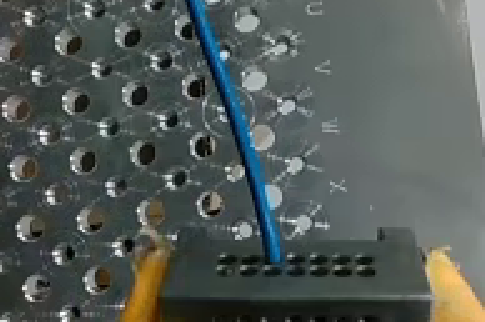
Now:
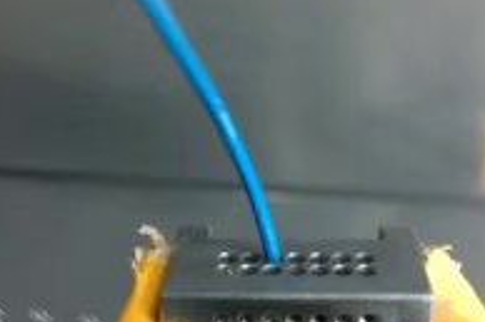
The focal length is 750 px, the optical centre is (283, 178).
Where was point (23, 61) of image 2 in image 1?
out of view
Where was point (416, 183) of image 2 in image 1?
out of view
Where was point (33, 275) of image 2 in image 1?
out of view
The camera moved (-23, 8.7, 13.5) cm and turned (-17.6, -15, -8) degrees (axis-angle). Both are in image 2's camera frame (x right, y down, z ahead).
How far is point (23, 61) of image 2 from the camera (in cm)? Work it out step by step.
Match in image 1: out of view, so can't triangulate
Estimated depth ~ 24.6 cm
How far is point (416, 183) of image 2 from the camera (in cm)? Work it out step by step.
Match in image 1: out of view, so can't triangulate
Estimated depth ~ 21.7 cm
